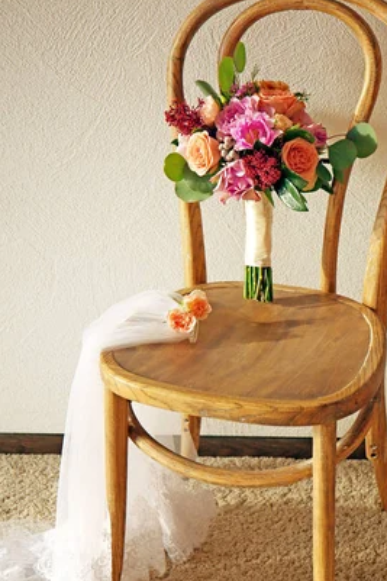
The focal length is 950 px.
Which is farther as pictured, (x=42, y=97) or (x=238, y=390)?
(x=42, y=97)

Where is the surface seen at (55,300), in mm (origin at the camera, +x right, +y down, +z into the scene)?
(-295, 22, 2030)

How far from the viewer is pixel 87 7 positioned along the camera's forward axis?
6.01ft

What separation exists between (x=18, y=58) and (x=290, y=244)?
65 cm

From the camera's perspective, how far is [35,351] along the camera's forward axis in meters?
2.07

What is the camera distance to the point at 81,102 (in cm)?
189

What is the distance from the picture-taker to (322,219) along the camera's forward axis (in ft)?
6.31

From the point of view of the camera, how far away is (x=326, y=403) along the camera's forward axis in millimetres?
1309

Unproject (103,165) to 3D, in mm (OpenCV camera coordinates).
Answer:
(-181, -251, 1926)

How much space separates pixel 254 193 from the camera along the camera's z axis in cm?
152

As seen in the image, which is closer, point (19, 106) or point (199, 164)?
point (199, 164)

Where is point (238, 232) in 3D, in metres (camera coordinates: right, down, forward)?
(0.09, -0.12, 1.95)

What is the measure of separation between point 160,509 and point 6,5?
3.30ft

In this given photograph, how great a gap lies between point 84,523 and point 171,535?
0.71 feet

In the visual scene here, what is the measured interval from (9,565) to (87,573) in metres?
0.19

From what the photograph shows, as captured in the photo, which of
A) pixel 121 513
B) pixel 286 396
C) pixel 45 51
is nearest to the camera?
pixel 286 396

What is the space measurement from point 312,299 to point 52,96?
658 millimetres

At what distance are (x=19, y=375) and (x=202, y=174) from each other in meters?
0.80

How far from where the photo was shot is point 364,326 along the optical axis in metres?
1.58

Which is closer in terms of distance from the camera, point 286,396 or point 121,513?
point 286,396

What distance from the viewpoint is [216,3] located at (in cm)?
167

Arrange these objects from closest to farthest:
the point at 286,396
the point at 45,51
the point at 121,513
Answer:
1. the point at 286,396
2. the point at 121,513
3. the point at 45,51

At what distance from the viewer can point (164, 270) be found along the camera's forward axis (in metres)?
1.99
